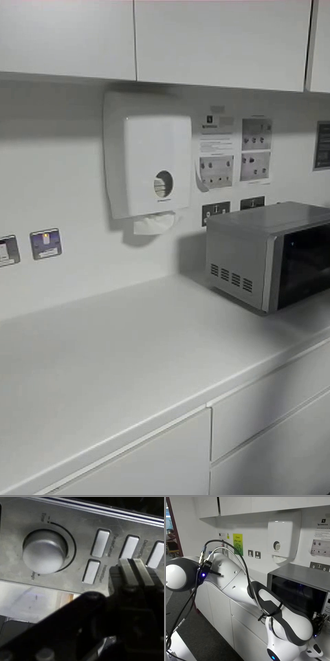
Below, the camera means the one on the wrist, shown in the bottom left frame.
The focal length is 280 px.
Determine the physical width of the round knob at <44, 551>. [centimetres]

3.1

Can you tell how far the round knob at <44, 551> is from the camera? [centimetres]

19.5

